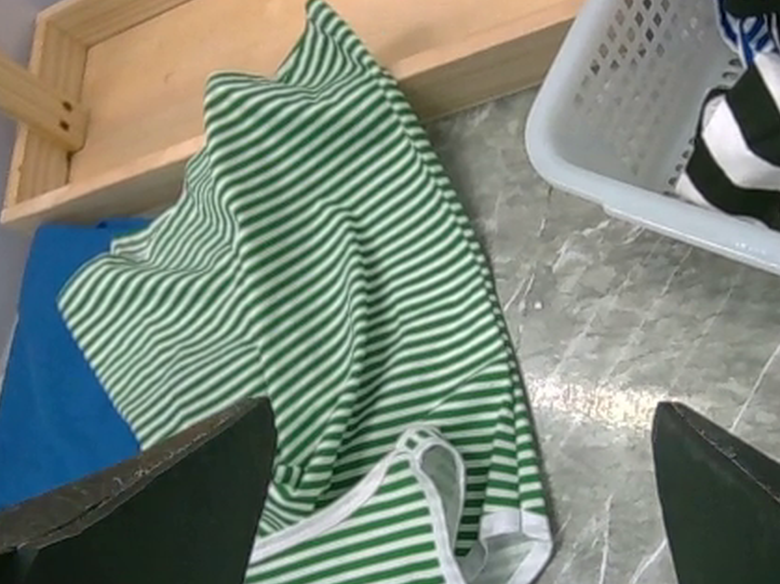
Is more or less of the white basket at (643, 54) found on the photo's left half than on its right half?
Less
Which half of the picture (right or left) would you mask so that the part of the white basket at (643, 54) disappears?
Right
